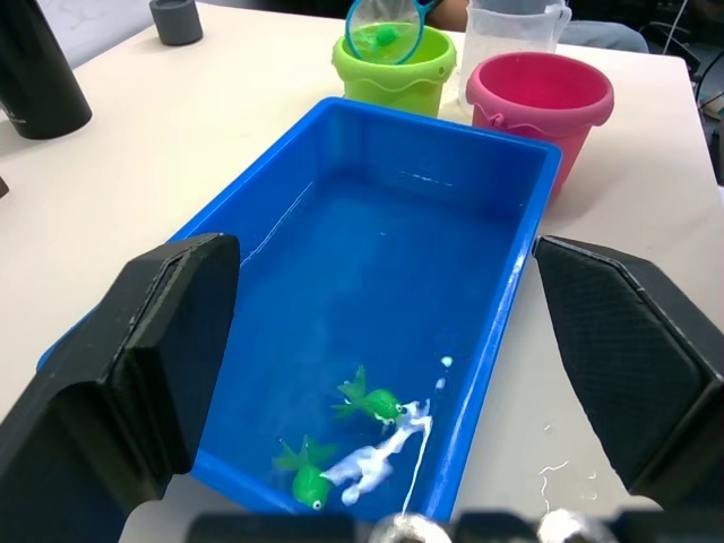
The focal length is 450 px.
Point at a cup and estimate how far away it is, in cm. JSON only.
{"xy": [546, 96], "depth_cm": 40.7}
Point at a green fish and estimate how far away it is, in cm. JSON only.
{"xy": [310, 487], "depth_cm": 20.9}
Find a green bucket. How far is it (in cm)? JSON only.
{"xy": [411, 85], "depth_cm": 38.6}
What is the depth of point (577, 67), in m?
0.384
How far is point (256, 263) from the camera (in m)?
0.328
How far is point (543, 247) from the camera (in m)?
0.096
